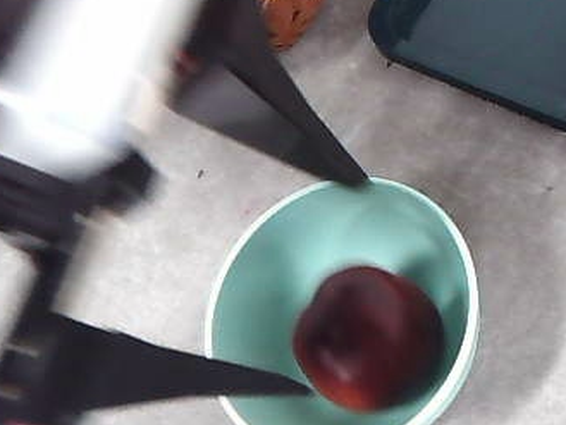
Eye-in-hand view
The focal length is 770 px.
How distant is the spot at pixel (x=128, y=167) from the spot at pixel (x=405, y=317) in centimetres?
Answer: 12.3
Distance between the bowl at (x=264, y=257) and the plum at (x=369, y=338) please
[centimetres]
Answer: 7.8
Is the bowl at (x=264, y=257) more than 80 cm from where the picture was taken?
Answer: No
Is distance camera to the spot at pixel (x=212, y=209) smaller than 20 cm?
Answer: No
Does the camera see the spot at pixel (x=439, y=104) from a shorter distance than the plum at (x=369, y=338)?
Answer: No
